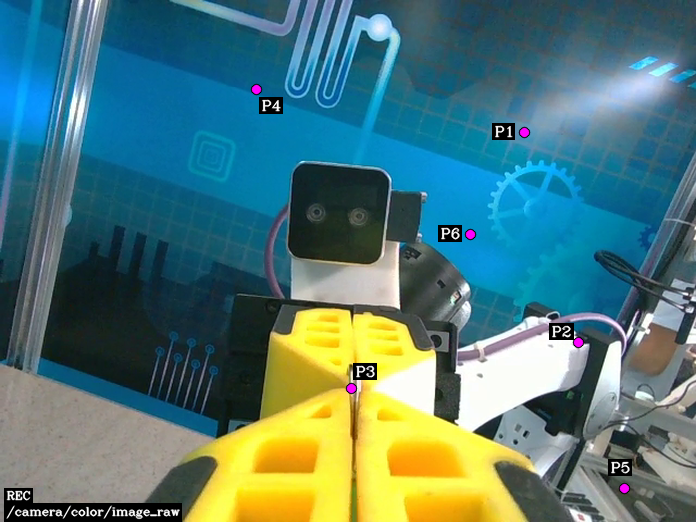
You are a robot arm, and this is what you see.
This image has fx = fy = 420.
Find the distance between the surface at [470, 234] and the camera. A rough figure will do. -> 720 mm.
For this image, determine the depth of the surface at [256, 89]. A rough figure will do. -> 706 mm.
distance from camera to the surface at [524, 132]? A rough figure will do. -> 683 mm.
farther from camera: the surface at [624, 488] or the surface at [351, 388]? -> The surface at [624, 488].
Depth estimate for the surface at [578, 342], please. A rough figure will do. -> 395 mm.
